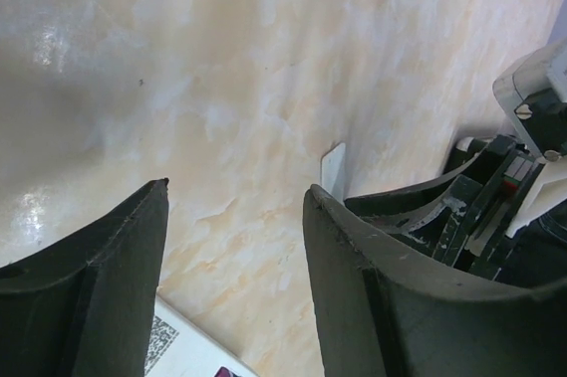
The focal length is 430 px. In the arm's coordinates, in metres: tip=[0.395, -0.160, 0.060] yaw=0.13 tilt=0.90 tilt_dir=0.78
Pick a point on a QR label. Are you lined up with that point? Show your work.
QR label: at (164, 333)
Where the gripper would land if lowered straight down: (157, 158)
Offset right in the picture ~ -0.014 m
Offset up in the picture ~ -0.073 m
Picture right, in the arm's axes = (cos(yaw), sin(yaw)) = (cos(0.13), sin(0.13)) = (0.992, 0.130)
Picture up, in the arm's axes = (-sin(yaw), cos(yaw)) = (-0.130, 0.992)
Move = offset right * picture right + offset up * picture up = -0.014 * (0.992, 0.130) + (-0.073) * (-0.130, 0.992) = (-0.004, -0.074) m
New position = tip + move = (0.395, -0.160) + (-0.004, -0.074) = (0.391, -0.234) m
Length of the move = sqrt((-0.004)**2 + (-0.074)**2) = 0.074 m
Lined up (within 0.02 m)? 0.074 >= 0.02, so no
